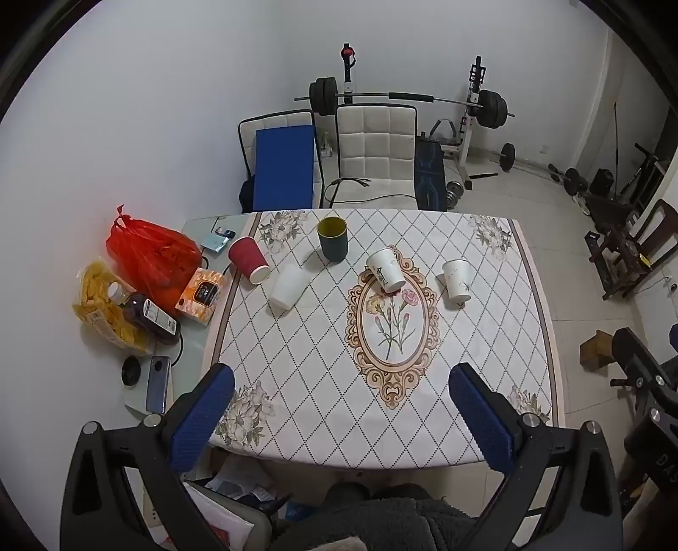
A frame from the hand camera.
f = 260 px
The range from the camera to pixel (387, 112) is 1.046 m.
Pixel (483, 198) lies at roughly 1.847 m from the camera.
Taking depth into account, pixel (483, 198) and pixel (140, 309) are 2.297 m apart.
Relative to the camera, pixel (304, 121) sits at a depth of 1.093 m.
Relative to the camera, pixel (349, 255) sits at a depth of 0.692 m.
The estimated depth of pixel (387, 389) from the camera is 0.506 m.
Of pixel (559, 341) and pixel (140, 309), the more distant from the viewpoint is pixel (559, 341).
